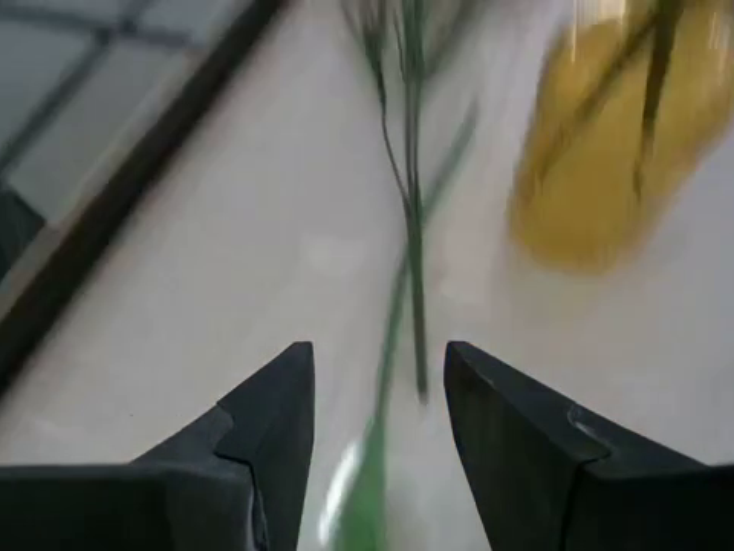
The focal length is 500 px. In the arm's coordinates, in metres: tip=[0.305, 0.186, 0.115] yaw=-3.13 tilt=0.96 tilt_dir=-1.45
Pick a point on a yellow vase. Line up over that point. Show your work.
Yellow vase: pixel (623, 135)
Where the gripper would land: (401, 481)
Gap right in the image ~ 0.088 m
Gap up in the image ~ 0.091 m
Image right, in the arm's axes = (cos(yaw), sin(yaw)) = (cos(-3.13), sin(-3.13)) = (-1.000, -0.012)
Image up, in the arm's axes = (-sin(yaw), cos(yaw)) = (0.012, -1.000)
Move = gap right * image right + gap up * image up = 0.088 * (-1.000, -0.012) + 0.091 * (0.012, -1.000) = (-0.087, -0.092) m
New position = tip + move = (0.305, 0.186) + (-0.087, -0.092) = (0.218, 0.094) m
Length of the move = sqrt((-0.087)**2 + (-0.092)**2) = 0.127 m
Lined up before the move (within 0.02 m)? 0.127 >= 0.02, so no
